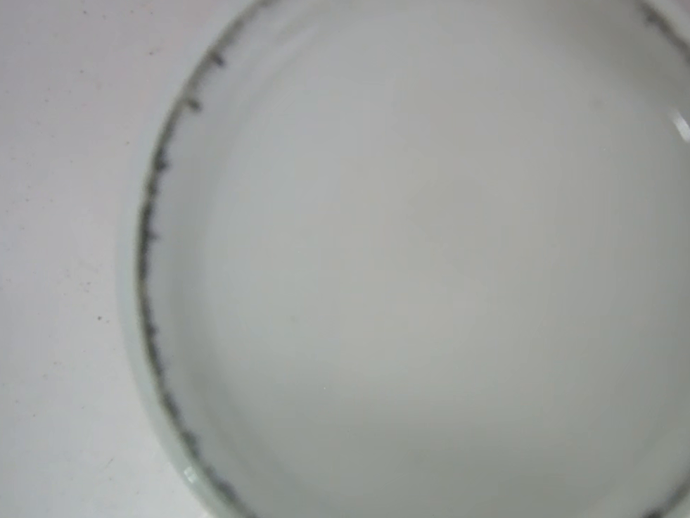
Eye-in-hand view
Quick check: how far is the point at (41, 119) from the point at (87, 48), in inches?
roughly 0.9 in
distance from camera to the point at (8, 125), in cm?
Close to 15.4 cm.
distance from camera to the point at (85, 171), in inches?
That's 5.9 in.
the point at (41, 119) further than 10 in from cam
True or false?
false
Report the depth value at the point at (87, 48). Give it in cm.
Its depth is about 14.9 cm.
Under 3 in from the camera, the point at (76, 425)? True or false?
false
